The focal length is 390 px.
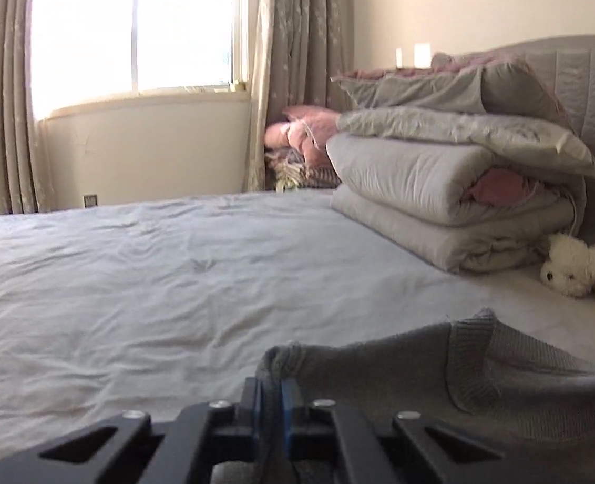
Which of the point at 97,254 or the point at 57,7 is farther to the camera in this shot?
the point at 57,7

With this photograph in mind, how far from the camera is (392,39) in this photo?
196.8 cm

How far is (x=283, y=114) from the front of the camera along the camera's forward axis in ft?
7.592

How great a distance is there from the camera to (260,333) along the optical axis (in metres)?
0.505

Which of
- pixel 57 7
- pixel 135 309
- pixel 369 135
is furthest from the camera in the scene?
pixel 57 7

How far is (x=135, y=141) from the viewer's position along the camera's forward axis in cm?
220.1

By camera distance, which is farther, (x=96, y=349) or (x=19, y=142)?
(x=19, y=142)

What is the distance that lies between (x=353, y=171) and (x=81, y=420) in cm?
89.8

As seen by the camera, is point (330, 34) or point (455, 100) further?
point (330, 34)

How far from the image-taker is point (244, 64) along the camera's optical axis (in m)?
2.330

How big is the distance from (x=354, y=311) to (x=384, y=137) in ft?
1.992

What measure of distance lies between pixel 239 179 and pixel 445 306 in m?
2.003

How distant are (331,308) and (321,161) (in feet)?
4.402

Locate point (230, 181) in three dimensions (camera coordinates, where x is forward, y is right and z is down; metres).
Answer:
(2.425, -0.415, -0.382)

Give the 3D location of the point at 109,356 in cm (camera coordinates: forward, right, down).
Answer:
(42.4, -22.9, 13.6)

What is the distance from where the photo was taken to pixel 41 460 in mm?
56

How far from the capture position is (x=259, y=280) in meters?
0.671

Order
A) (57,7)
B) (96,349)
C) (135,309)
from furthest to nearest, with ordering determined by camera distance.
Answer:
(57,7), (135,309), (96,349)

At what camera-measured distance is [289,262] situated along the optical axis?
0.773m

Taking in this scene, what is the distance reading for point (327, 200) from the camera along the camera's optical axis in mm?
1364

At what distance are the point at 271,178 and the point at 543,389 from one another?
7.218 feet

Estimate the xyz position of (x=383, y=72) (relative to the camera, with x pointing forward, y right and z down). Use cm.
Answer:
(107.6, 26.1, -50.7)

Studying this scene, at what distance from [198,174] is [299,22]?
1.167 meters
